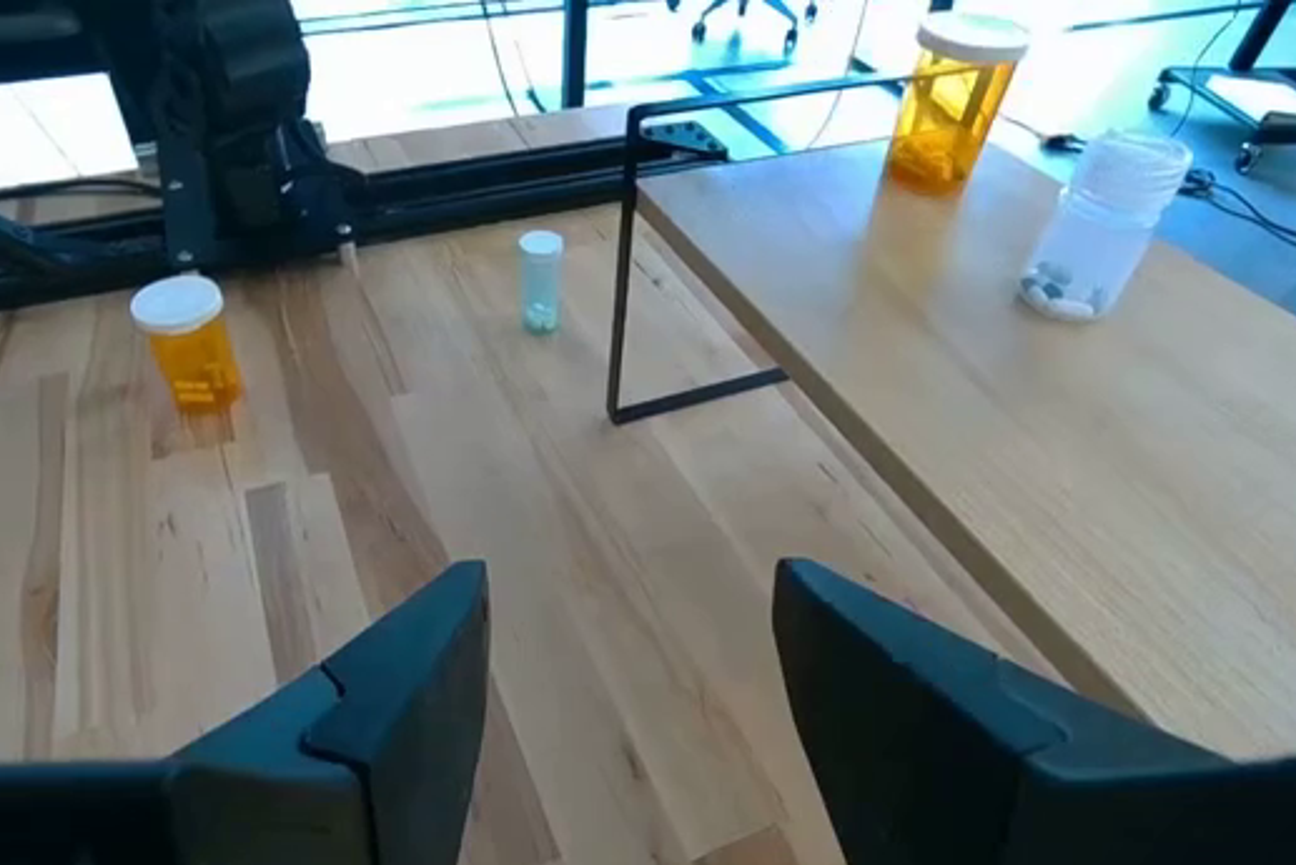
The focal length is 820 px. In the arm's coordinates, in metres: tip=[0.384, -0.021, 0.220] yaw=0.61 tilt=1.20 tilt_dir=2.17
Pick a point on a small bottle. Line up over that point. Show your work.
Small bottle: pixel (176, 309)
Spot straight below the gripper: below the picture
Offset right in the picture ≈ -0.216 m
Offset up in the picture ≈ 0.298 m
Picture right, in the arm's axes = (cos(yaw), sin(yaw)) = (cos(0.61), sin(0.61)) = (0.820, 0.573)
Picture up, in the arm's axes = (-sin(yaw), cos(yaw)) = (-0.573, 0.820)
Move = offset right × picture right + offset up × picture up = -0.216 × (0.820, 0.573) + 0.298 × (-0.573, 0.820) = (-0.348, 0.121) m
New position = tip + move = (0.384, -0.021) + (-0.348, 0.121) = (0.036, 0.100) m
Distance to move = √((-0.348)² + 0.121²) = 0.368 m
Lined up to begin with (within 0.02 m)? 0.368 ≥ 0.02, so no
